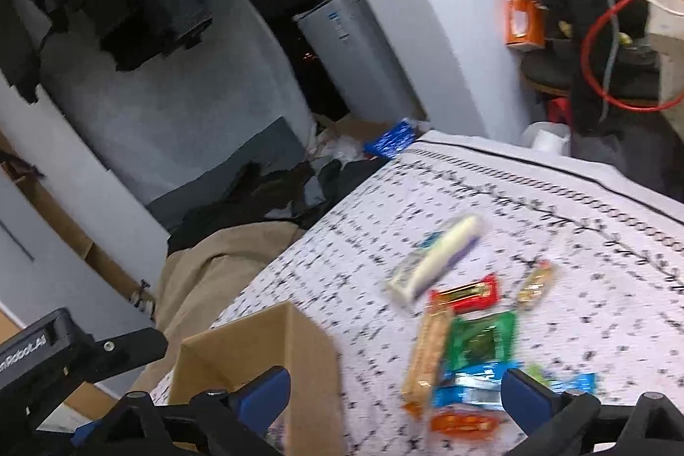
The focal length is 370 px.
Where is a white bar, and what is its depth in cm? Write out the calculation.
Pixel: (438, 257)
Edges: (391, 297), (479, 214)
Size in the image = sqrt((479 - 391)^2 + (297 - 214)^2) = 121 px
True size ≈ 13.1 cm
Distance = focal length * true size / size in the image = 370 * 13.1 / 121 = 40.1 cm
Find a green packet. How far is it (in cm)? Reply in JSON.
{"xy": [481, 340], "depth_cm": 27.6}
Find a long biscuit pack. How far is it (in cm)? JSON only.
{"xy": [428, 357], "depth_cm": 28.3}
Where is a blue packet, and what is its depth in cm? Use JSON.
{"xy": [471, 383], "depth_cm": 27.1}
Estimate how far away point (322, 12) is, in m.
1.097
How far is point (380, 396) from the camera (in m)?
0.327
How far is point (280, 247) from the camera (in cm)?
95.0
